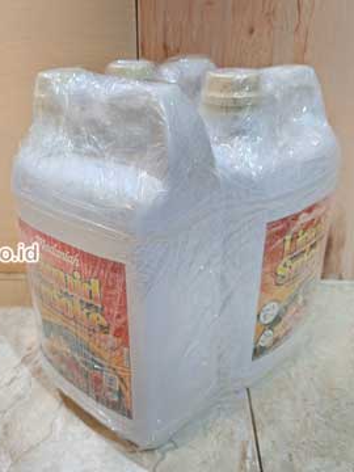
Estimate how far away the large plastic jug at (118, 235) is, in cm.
40.8
